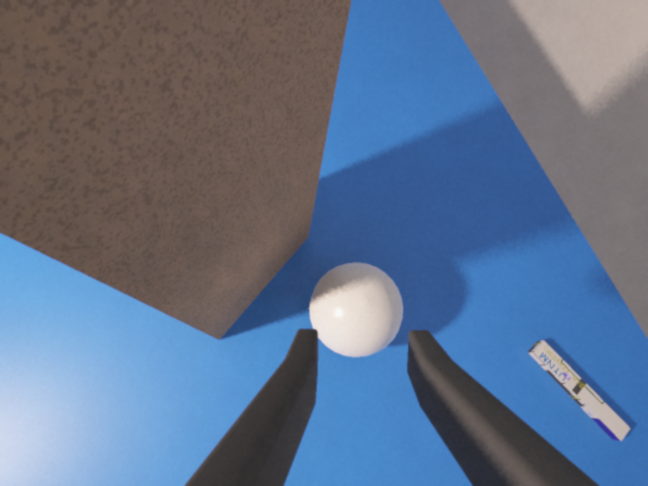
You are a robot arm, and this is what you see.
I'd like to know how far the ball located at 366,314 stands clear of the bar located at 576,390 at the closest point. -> About 101 millimetres.
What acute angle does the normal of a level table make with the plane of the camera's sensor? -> About 71 degrees.
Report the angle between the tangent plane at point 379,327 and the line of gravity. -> About 55 degrees.
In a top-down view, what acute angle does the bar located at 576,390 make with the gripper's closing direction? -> About 48 degrees.
